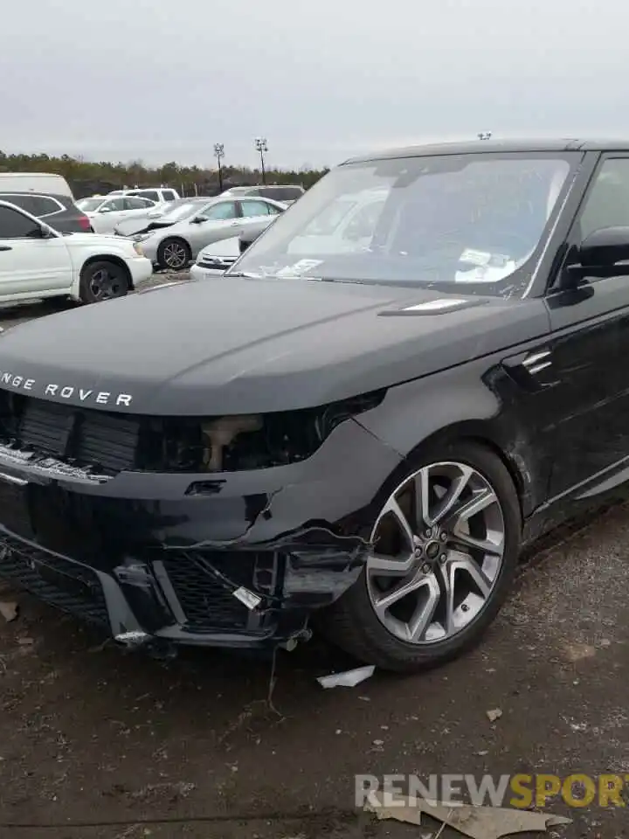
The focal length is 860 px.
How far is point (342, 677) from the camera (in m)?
2.88
